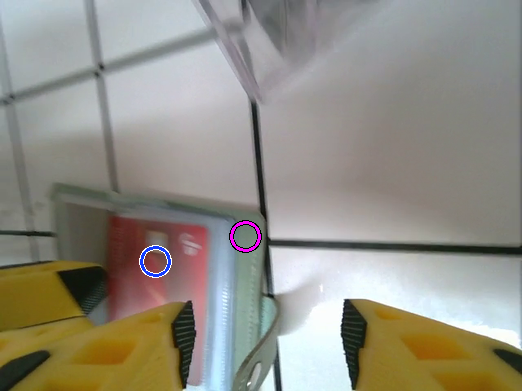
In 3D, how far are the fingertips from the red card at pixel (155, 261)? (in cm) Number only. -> 10.1
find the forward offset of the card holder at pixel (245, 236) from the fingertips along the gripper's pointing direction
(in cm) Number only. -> 6.1
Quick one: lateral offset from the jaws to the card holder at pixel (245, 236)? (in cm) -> left 1.0
